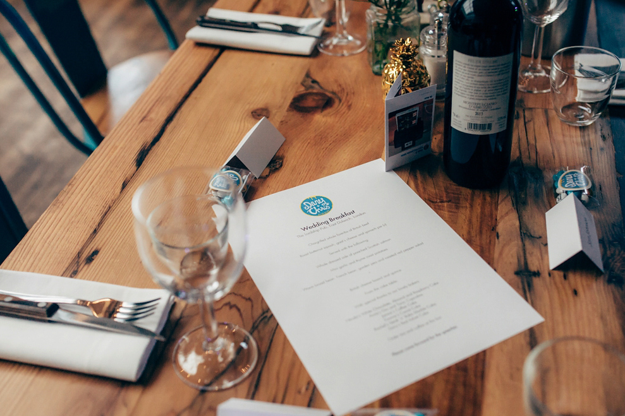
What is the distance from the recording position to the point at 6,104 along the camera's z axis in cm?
268

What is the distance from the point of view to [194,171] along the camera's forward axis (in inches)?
25.3

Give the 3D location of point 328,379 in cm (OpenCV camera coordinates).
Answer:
(2, 18, 55)

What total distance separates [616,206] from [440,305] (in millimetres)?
311

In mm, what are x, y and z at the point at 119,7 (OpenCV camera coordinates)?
(-1257, -1307, 3459)

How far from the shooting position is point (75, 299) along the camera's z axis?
64 centimetres

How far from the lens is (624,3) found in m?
1.18

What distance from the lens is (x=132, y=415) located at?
1.77 feet

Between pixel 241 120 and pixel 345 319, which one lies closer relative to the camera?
pixel 345 319

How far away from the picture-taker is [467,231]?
71 centimetres

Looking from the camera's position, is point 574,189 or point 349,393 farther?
point 574,189

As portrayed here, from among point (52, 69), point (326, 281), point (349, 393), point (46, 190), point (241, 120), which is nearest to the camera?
point (349, 393)

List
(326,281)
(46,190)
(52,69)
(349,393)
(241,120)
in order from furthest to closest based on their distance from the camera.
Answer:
(46,190), (52,69), (241,120), (326,281), (349,393)

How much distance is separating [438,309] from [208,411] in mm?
278

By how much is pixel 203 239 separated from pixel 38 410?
9.8 inches

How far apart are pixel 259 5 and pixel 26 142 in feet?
5.36

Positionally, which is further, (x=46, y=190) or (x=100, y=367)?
(x=46, y=190)

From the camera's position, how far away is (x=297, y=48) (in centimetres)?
111

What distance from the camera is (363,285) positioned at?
25.4 inches

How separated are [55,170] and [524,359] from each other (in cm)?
217

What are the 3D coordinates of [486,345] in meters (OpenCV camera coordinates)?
(0.19, 0.15, 0.57)

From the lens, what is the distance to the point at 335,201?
2.53ft

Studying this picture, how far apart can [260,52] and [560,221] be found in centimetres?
73
